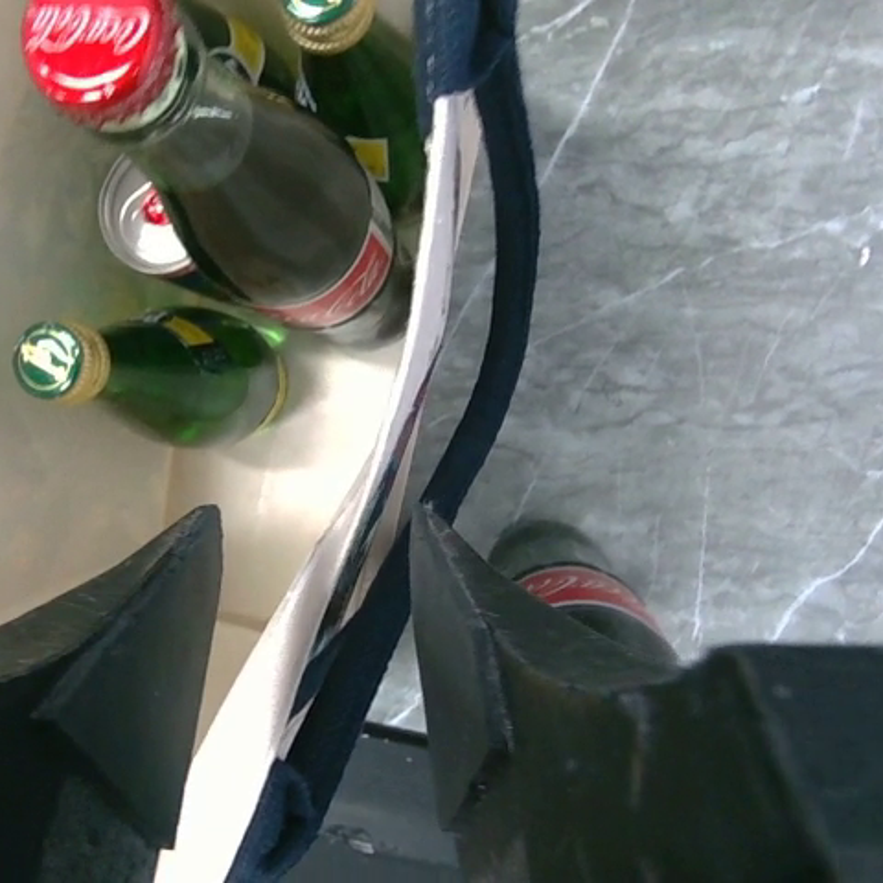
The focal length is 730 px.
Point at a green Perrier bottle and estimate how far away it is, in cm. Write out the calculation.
Pixel: (195, 376)
Endpoints: (149, 313), (149, 435)
Size in the image = 435 - 313 = 122 px
Physical size ≈ 4.9 cm
Distance = focal length × physical size / size in the image = 730 × 4.9 / 122 = 29.3 cm
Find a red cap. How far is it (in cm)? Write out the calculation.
Pixel: (100, 59)
Endpoints: (26, 63), (173, 63)
Size in the image = 173 - 26 = 147 px
Physical size ≈ 2.5 cm
Distance = focal length × physical size / size in the image = 730 × 2.5 / 147 = 12.4 cm
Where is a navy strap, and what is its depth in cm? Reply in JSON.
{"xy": [464, 35], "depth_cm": 13.2}
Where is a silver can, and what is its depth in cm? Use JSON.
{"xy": [142, 238], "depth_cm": 28.0}
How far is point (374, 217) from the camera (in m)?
0.227
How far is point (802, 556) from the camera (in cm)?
35.8
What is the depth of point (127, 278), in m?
0.326
